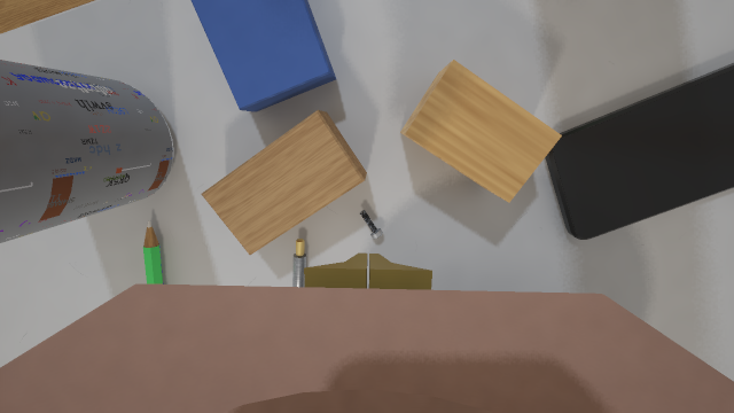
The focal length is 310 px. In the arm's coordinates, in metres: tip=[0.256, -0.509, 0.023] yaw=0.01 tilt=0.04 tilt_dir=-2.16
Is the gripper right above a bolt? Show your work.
Bolt: at (371, 225)
Spot straight below the gripper: (371, 226)
Error right in the picture ~ 0.000 m
Error up in the picture ~ 0.001 m
Picture right, in the arm's axes = (cos(yaw), sin(yaw)) = (cos(0.01), sin(0.01)) = (1.000, 0.010)
Picture up, in the arm's axes = (-sin(yaw), cos(yaw)) = (-0.010, 1.000)
Move = error right * picture right + error up * picture up = 0.000 * (1.000, 0.010) + 0.001 * (-0.010, 1.000) = (0.000, 0.001) m
Target = tip + move = (0.256, -0.509) + (0.000, 0.001) = (0.256, -0.508) m
Distance to move = sqrt(0.000**2 + 0.001**2) = 0.001 m
Lined up (within 0.02 m)? 0.001 < 0.02, so yes
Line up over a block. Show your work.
Block: at (286, 182)
Spot straight below the gripper: (371, 226)
Error right in the picture ~ -0.046 m
Error up in the picture ~ 0.031 m
Picture right, in the arm's axes = (cos(yaw), sin(yaw)) = (cos(0.01), sin(0.01)) = (1.000, 0.010)
Picture up, in the arm's axes = (-sin(yaw), cos(yaw)) = (-0.010, 1.000)
Move = error right * picture right + error up * picture up = -0.046 * (1.000, 0.010) + 0.031 * (-0.010, 1.000) = (-0.046, 0.031) m
Target = tip + move = (0.256, -0.509) + (-0.046, 0.031) = (0.210, -0.478) m
Distance to move = sqrt((-0.046)**2 + 0.031**2) = 0.055 m
Lined up before moving (within 0.02 m)? 0.055 >= 0.02, so no
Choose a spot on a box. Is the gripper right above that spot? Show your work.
Box: at (265, 48)
Spot straight below the gripper: (371, 226)
Error right in the picture ~ -0.054 m
Error up in the picture ~ 0.099 m
Picture right, in the arm's axes = (cos(yaw), sin(yaw)) = (cos(0.01), sin(0.01)) = (1.000, 0.010)
Picture up, in the arm's axes = (-sin(yaw), cos(yaw)) = (-0.010, 1.000)
Move = error right * picture right + error up * picture up = -0.054 * (1.000, 0.010) + 0.099 * (-0.010, 1.000) = (-0.055, 0.098) m
Target = tip + move = (0.256, -0.509) + (-0.055, 0.098) = (0.201, -0.411) m
Distance to move = sqrt((-0.055)**2 + 0.098**2) = 0.112 m
Lined up (within 0.02 m)? 0.112 >= 0.02, so no
